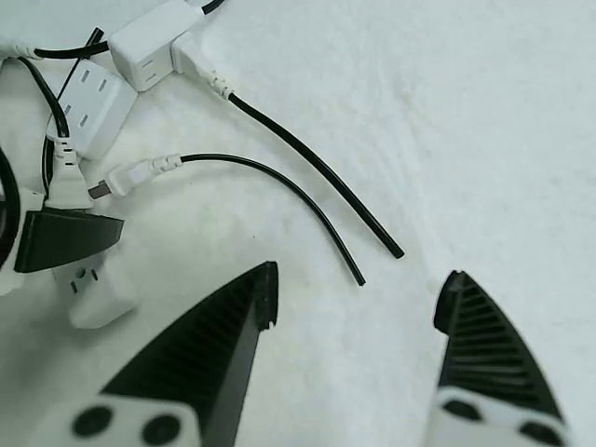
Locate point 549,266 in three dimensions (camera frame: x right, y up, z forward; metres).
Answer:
(0.122, -0.022, 0.213)

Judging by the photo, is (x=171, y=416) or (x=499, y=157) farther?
(x=499, y=157)

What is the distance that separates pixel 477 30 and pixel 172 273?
21.5 centimetres

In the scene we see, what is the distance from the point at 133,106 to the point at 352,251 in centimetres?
15.0

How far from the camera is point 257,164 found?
22.8 cm

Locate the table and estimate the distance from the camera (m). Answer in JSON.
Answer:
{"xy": [484, 112], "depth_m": 0.228}

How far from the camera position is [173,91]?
0.244 meters

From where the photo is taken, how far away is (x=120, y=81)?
227mm

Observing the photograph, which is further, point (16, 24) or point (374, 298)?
point (16, 24)

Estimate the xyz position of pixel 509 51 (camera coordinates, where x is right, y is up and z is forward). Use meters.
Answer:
(0.111, 0.095, 0.232)

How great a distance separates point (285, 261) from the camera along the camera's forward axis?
224 mm

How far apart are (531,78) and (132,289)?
0.785 feet

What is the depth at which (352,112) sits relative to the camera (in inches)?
9.20

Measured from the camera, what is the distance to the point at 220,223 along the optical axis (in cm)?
23.0

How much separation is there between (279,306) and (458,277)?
0.380 ft

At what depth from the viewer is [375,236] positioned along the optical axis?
22.3cm

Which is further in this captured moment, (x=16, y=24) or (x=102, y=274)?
(x=16, y=24)

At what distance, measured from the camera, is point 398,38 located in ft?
0.781
